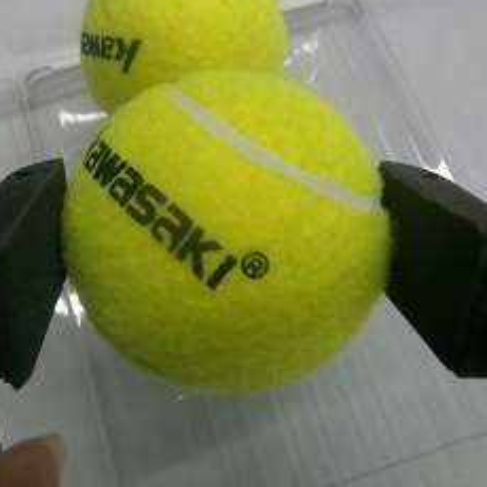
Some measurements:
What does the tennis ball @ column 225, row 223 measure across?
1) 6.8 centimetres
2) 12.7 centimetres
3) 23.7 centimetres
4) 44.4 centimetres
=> 1
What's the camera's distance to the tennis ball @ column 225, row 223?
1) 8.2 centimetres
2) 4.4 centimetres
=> 1
